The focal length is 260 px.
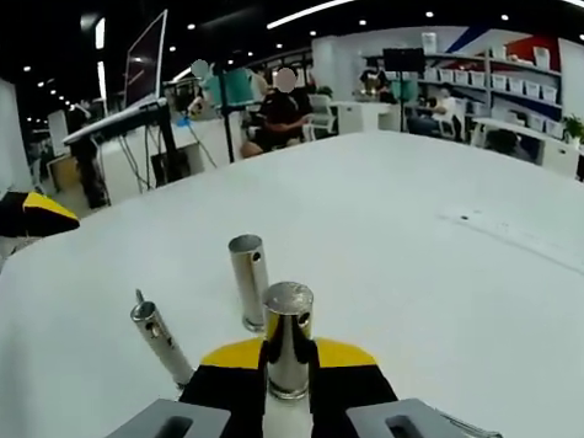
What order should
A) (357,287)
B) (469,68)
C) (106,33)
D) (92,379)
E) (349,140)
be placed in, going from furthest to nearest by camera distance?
(469,68) > (106,33) > (349,140) > (357,287) > (92,379)

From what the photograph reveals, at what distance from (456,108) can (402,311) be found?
4.660 metres

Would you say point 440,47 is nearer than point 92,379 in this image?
No

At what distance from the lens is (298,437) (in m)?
0.095

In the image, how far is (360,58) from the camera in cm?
467.3

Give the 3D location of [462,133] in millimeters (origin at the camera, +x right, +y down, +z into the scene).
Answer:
(2811, -1396, 3431)

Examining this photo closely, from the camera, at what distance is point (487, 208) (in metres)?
0.299

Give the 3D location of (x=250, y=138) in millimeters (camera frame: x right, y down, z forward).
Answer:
(-371, -731, 2263)

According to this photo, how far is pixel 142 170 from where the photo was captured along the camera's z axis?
1.625 metres

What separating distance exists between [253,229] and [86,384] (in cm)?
23.1

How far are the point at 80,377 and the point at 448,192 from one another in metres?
0.486

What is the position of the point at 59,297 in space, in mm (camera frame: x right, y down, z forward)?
(-244, 82, 183)

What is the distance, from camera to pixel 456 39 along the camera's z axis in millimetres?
3380

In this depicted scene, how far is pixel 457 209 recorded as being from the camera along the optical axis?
0.990ft

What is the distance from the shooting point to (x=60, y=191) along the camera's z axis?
334.0 cm

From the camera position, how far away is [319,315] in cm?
17.3

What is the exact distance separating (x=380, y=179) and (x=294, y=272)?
0.275m

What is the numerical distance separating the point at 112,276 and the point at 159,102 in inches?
16.65

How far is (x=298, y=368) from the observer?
10.7cm

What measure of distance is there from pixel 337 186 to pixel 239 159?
6.060 feet

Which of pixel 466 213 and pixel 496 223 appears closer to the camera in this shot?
pixel 496 223

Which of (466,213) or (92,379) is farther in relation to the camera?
(466,213)

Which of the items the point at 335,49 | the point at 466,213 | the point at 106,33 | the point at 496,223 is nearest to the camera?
the point at 496,223
